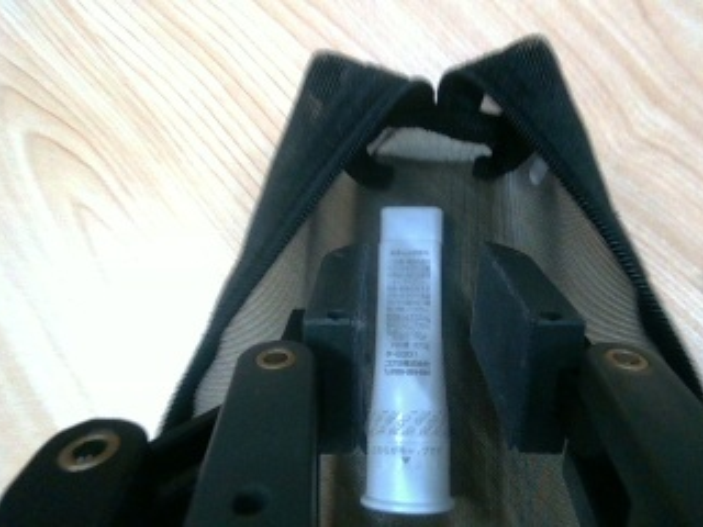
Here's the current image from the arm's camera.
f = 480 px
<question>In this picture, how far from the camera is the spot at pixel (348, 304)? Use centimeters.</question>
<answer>About 8.3 centimeters</answer>
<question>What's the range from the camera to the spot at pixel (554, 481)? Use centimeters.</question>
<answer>About 13.8 centimeters</answer>
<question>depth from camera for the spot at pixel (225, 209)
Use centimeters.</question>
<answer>About 18.1 centimeters</answer>
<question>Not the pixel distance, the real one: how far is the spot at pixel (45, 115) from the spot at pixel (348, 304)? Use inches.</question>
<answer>About 7.2 inches</answer>
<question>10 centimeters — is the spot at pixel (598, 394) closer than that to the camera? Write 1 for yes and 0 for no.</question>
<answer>1</answer>
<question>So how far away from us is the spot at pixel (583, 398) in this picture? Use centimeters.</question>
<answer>About 6.7 centimeters</answer>
